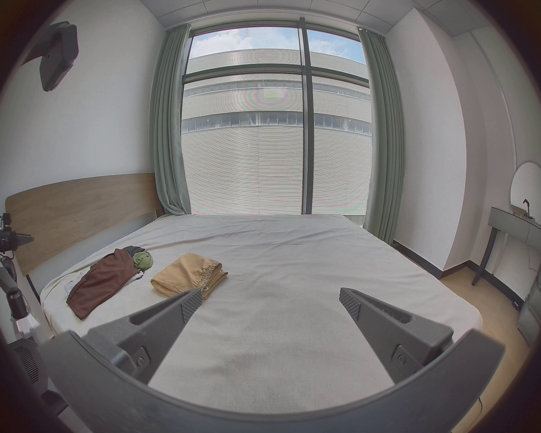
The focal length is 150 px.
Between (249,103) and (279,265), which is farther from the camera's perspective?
(249,103)

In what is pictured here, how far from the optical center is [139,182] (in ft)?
3.538

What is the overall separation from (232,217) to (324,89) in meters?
1.723

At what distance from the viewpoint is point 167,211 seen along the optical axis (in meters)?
1.402

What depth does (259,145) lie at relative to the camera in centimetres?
144.2

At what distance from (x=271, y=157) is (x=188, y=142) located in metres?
0.933

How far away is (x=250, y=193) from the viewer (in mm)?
1564

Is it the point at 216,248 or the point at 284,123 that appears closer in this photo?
the point at 216,248

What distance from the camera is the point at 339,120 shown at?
1.295m

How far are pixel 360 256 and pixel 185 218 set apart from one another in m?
1.499

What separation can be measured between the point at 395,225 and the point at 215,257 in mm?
1884

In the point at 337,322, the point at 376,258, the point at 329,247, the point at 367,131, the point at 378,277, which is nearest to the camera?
the point at 337,322

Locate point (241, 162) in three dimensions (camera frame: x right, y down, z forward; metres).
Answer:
(-0.297, -0.575, 1.471)

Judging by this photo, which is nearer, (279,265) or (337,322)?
(337,322)

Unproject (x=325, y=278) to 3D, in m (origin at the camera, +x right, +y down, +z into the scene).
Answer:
(0.219, 0.243, 0.530)

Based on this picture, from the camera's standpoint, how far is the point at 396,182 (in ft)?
4.203

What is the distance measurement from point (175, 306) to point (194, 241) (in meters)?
0.898

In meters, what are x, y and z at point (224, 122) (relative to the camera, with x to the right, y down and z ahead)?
(-0.486, -1.004, 1.347)

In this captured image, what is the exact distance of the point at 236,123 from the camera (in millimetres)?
1363

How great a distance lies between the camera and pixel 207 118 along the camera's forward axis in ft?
4.337

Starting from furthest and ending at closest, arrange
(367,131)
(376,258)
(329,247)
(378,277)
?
(367,131), (329,247), (376,258), (378,277)

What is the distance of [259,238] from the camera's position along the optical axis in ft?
3.023

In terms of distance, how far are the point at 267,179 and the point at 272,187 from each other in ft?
0.346
